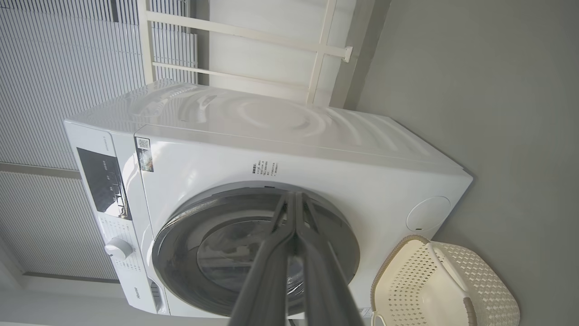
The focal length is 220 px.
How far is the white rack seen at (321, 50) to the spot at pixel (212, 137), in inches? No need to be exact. roughly 39 inches
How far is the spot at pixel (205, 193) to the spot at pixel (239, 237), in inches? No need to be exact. roughly 6 inches
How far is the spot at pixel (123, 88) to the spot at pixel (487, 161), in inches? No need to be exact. roughly 67 inches
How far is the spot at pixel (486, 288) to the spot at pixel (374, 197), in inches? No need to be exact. roughly 10 inches
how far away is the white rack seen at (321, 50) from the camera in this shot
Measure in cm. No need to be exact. I'd estimate 113 centimeters.
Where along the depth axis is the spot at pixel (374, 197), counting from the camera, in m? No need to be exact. About 0.47 meters.
